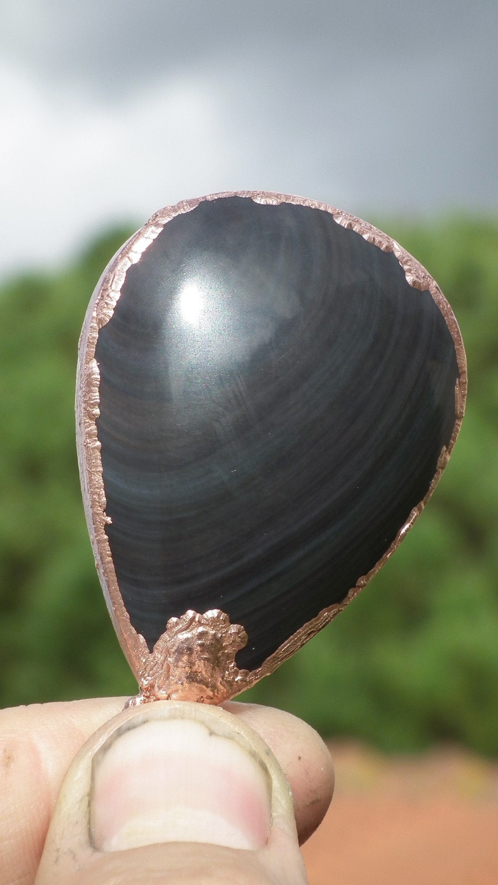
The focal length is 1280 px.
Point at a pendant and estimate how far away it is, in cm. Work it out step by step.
Position in the image: (257, 428)
Edges: (186, 697), (314, 202)
Span in pixels = √((314 − 186)² + (697 − 202)²) = 511 px
True span ≈ 4.5 cm
Depth = focal length × true span / span in pixels = 1280 × 4.5 / 511 = 11.3 cm
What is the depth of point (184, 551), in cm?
11.2
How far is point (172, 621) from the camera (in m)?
0.11
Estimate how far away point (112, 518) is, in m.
0.11
